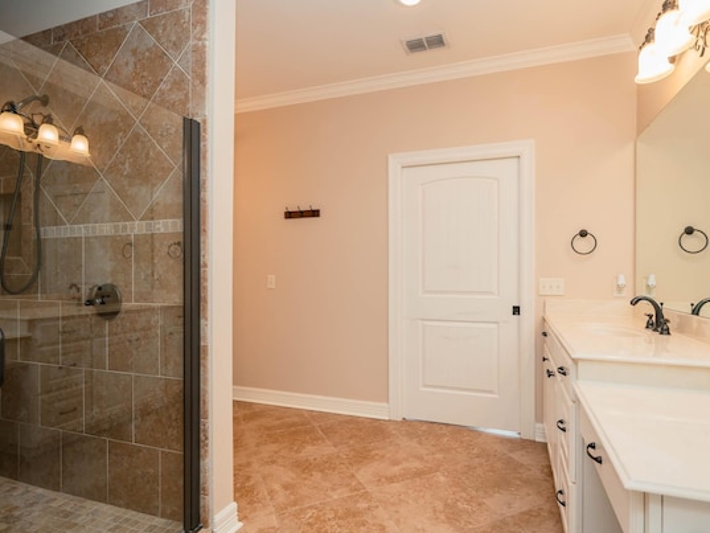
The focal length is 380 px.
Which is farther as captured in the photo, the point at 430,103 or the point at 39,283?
the point at 430,103

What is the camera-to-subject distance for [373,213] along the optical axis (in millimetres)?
3063

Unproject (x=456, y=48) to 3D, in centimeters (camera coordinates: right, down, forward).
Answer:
(71, -151, 256)

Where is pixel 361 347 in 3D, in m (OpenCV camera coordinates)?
(0.06, 0.66, 3.12)

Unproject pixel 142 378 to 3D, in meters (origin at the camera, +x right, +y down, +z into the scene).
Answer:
(-0.96, 0.51, 1.81)

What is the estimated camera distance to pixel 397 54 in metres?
2.68

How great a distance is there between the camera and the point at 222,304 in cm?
177

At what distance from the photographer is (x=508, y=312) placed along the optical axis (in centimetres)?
271

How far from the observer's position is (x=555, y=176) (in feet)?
8.37

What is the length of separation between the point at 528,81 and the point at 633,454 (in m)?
2.58

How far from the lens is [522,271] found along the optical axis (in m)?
2.63

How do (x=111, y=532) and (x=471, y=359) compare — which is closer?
(x=111, y=532)

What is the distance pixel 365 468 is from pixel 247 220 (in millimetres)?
2278

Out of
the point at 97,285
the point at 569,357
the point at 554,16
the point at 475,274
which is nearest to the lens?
the point at 569,357

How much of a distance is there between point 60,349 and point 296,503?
1343mm

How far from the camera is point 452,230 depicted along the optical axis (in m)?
2.86

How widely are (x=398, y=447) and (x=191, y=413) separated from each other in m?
1.44

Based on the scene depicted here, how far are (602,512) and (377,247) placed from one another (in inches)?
84.2

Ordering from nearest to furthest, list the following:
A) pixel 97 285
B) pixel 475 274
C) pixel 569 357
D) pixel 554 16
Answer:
pixel 569 357 → pixel 97 285 → pixel 554 16 → pixel 475 274

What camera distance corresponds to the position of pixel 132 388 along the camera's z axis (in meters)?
1.83

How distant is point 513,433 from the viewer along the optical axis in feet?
8.81

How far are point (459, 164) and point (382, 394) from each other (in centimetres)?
190
